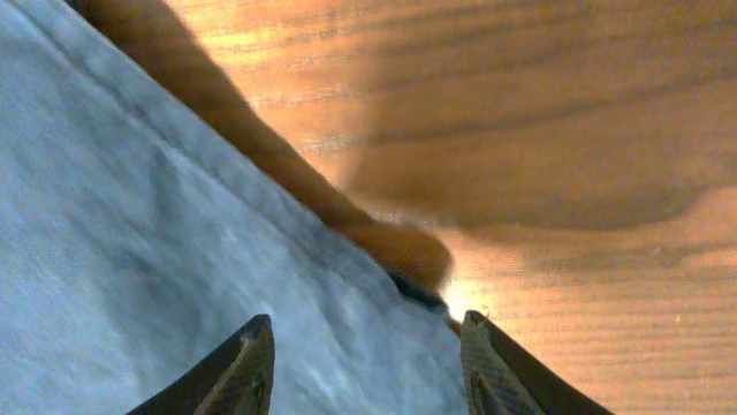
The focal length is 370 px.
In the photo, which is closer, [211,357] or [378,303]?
[211,357]

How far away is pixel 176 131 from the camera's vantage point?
0.131 m

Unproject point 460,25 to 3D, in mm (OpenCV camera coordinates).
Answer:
(29, -54, 112)

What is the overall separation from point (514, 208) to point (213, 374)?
0.316 ft

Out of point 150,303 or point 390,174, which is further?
point 150,303

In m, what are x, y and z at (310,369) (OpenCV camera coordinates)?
(-0.021, 0.061, 0.140)

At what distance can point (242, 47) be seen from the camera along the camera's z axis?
0.123 metres

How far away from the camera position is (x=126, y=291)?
0.479ft

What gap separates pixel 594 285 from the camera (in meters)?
0.120

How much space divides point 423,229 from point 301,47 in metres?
0.072

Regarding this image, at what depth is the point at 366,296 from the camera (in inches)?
5.18

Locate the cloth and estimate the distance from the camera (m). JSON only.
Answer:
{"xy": [137, 231], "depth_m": 0.140}

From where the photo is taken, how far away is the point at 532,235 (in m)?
0.120

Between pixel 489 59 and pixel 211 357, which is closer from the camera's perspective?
pixel 211 357

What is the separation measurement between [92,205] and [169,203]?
3.3 cm

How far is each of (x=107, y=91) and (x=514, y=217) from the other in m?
0.147

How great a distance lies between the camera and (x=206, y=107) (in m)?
0.129

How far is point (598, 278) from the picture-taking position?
4.71 inches
